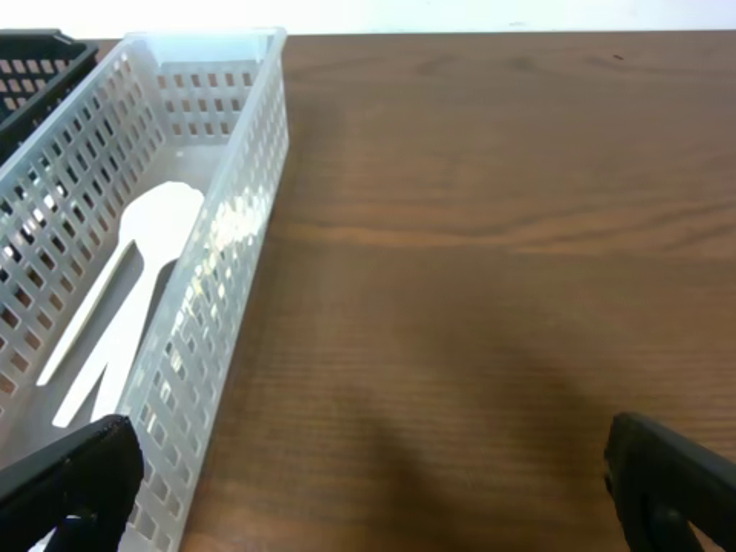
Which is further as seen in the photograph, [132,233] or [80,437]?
[132,233]

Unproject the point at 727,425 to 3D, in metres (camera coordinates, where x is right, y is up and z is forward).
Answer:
(0.168, -0.070, 0.232)

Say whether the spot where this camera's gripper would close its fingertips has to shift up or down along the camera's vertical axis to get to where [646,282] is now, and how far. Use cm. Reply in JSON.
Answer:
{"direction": "up", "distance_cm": 3.0}

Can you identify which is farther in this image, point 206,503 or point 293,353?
point 293,353

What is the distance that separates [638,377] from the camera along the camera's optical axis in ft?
0.82

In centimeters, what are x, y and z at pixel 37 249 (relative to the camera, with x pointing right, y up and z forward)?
(-18.2, 1.5, 27.0)

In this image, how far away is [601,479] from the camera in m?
0.22

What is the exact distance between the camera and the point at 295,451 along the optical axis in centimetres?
23.2

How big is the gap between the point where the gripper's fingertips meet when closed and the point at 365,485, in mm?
138

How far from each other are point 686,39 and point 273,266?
496 mm

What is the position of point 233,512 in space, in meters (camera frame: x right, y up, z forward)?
(-0.058, -0.102, 0.214)

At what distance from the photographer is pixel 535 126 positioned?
1.350 ft

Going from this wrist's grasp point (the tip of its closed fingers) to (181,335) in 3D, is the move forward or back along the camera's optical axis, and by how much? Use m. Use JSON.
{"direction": "forward", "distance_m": 0.099}

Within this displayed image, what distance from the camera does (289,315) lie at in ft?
0.94

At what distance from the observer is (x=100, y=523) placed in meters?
0.09

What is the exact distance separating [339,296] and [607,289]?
0.16 meters

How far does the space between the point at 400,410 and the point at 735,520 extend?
18.8 centimetres

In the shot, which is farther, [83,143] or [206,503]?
[83,143]

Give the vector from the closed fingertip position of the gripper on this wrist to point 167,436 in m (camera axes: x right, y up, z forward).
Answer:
(-0.074, -0.026, 0.091)

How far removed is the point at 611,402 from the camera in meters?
0.24

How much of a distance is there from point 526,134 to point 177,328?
12.73 inches

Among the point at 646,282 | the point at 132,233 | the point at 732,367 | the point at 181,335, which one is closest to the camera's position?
the point at 181,335

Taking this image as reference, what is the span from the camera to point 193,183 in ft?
1.22

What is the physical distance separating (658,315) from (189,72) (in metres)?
0.35

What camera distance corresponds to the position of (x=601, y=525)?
0.20m

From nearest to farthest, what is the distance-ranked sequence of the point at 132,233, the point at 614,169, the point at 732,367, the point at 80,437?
the point at 80,437
the point at 732,367
the point at 132,233
the point at 614,169

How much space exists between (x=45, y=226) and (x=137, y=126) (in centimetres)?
12.0
